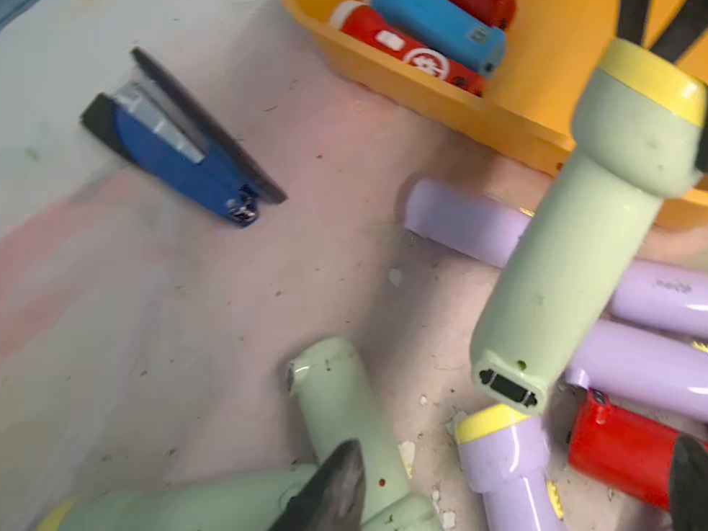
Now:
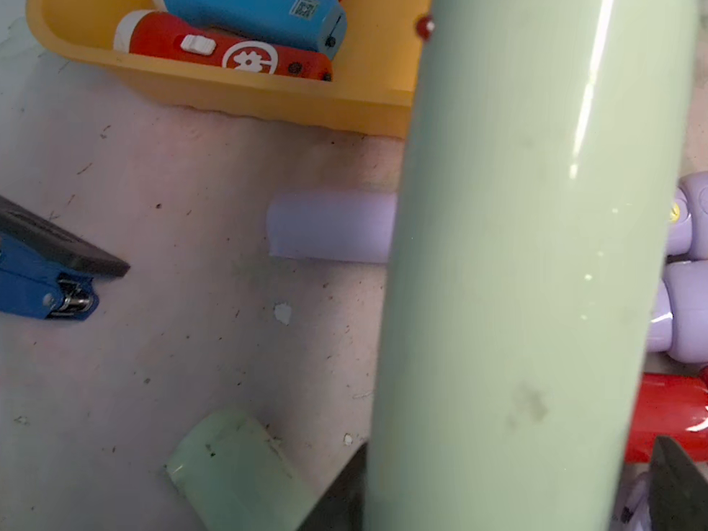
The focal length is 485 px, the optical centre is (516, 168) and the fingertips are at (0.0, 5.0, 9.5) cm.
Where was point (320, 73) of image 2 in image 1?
[476, 90]
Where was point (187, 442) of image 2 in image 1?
[312, 352]
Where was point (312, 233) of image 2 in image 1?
[443, 220]
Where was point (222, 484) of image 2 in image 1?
[330, 396]
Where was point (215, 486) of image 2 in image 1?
[324, 395]
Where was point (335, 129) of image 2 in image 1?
[475, 140]
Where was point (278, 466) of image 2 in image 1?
[369, 399]
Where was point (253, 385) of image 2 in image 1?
[358, 327]
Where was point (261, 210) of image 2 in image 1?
[400, 186]
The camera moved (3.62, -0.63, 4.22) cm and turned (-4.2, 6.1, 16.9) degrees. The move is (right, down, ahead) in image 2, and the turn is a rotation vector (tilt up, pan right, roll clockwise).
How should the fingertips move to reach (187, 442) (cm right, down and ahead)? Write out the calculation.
Same point in image 1: (312, 352)
Lens distortion: small
Corrected for the turn = (312, 352) rotated by (4.2, -6.1, -16.9) degrees = (316, 379)
Disparity in x = 316 - 187 = 129 px
Pixels from centre = 316 - 516 = -200 px
Depth = (focal length · move right - pixels from centre · move ahead) / disparity = (485 · 3.62 - (-200) · 4.22) / 129 = (1755.7 - (-844)) / 129 = 2599.7 / 129 = 20.2 cm
Right of the camera ≈ -13.7 cm
Down from the camera ≈ 10.6 cm
From the fingertips = (right, down, depth) - fingertips = (-13.7, 10.6, 20.2) - (0.0, 5.0, 9.5) = (-13.7, 5.6, 10.7) cm
Between the fingers? no
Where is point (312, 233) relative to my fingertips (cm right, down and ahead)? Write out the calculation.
Same point in image 1: (443, 220)
Lens distortion: small
Corrected for the turn = (443, 220) rotated by (4.2, -6.1, -16.9) degrees = (404, 212)
Disparity in x = 404 - 312 = 92 px
Pixels from centre = 404 - 516 = -112 px
Depth = (focal length · move right - pixels from centre · move ahead) / disparity = (485 · 3.62 - (-112) · 4.22) / 92 = (1755.7 - (-472.64)) / 92 = 2228.34 / 92 = 24.2 cm
Right of the camera ≈ -10.1 cm
Down from the camera ≈ 3.0 cm
From the fingertips = (right, down, depth) - fingertips = (-10.1, 3.0, 24.2) - (0.0, 5.0, 9.5) = (-10.1, -2.0, 14.7) cm
Between the fingers? no
